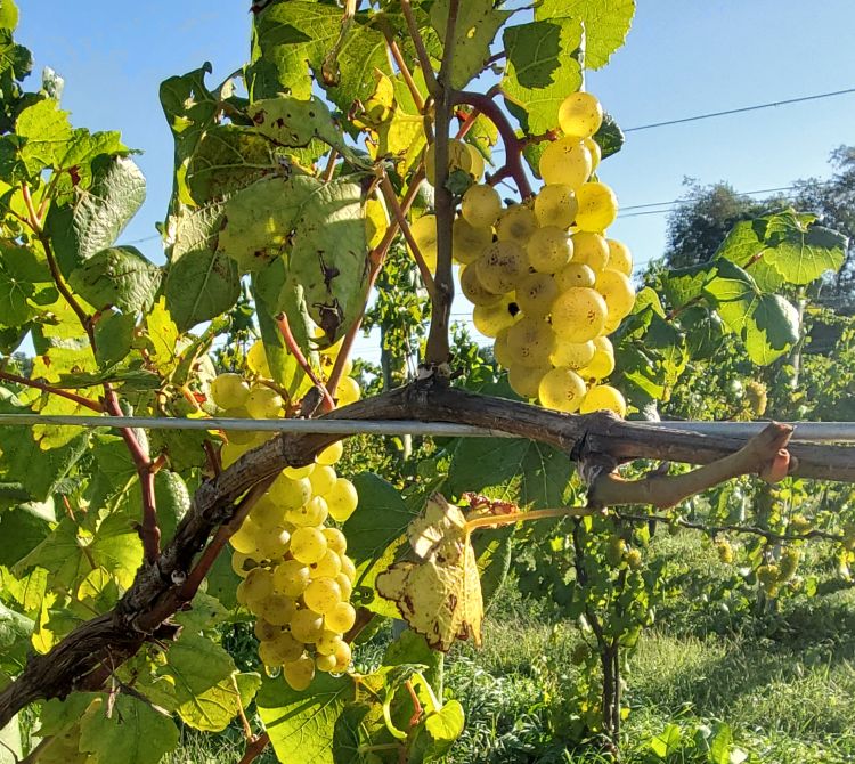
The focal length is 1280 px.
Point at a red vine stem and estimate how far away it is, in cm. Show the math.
Location: (303, 362)
Opposite edges: (277, 316), (333, 408)
Apparent size = √((333 − 277)² + (408 − 316)²) = 108 px
Real size ≈ 4.0 cm
Depth = focal length × real size / apparent size = 1280 × 4.0 / 108 = 47.4 cm
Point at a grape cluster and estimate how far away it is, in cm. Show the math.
Location: (293, 549)
Opposite edges: (257, 352), (309, 683)
Apparent size = √((309 − 257)² + (683 − 352)²) = 335 px
Real size ≈ 14.8 cm
Depth = focal length × real size / apparent size = 1280 × 14.8 / 335 = 56.5 cm
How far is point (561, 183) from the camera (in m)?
0.456
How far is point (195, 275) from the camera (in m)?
0.456
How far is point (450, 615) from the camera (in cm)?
38.2
